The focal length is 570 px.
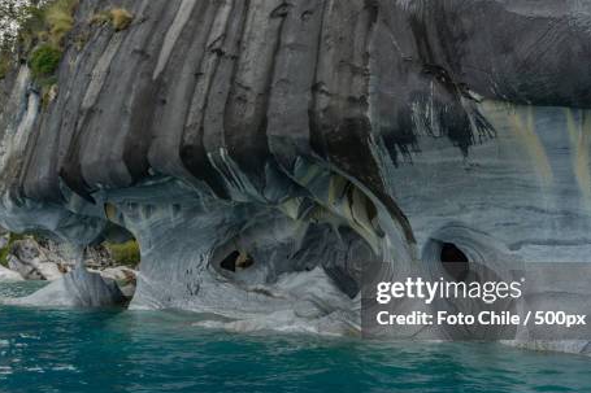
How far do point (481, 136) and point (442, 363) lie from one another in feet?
12.7

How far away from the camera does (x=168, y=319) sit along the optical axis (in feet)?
52.1

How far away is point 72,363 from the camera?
9.43 m

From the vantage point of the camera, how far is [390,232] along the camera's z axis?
41.8 ft

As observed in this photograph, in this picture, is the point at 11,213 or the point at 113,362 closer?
the point at 113,362

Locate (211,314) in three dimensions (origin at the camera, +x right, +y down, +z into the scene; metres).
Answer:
(-2.61, 3.66, 17.56)

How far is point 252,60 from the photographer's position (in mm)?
12841

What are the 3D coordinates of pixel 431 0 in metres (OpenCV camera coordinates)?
(2.31, -3.32, 9.80)

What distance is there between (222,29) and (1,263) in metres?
41.0

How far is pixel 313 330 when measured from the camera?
13.0 metres

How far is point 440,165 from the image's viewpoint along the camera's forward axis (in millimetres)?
10650

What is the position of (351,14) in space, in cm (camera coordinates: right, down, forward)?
(110, -357, 1136)

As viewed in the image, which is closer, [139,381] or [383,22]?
[139,381]

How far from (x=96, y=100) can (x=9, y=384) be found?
10.3 metres

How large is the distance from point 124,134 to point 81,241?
33.0 feet

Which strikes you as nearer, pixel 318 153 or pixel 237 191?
pixel 318 153

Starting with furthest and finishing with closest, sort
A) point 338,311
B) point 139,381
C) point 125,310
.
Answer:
1. point 125,310
2. point 338,311
3. point 139,381

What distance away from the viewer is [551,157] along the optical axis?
31.7 ft

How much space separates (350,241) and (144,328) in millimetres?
6248

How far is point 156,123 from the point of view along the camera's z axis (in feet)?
47.0

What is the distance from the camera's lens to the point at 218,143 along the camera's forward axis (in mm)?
12811

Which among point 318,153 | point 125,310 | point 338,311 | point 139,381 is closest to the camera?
point 139,381

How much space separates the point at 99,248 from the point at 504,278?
1322 inches
